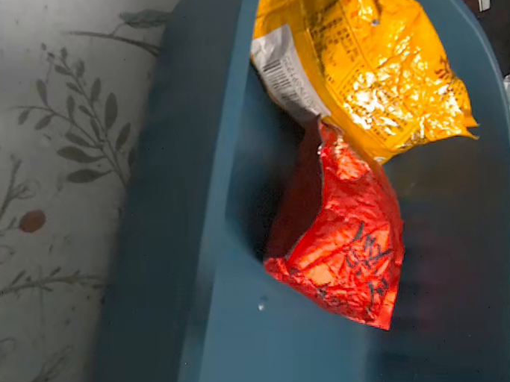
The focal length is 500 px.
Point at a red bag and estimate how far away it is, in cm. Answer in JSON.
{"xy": [333, 249], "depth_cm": 17.8}
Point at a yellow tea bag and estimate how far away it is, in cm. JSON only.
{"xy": [348, 54], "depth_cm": 17.8}
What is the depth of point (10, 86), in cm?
14.5
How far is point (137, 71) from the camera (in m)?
0.174
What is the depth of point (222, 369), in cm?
17.7
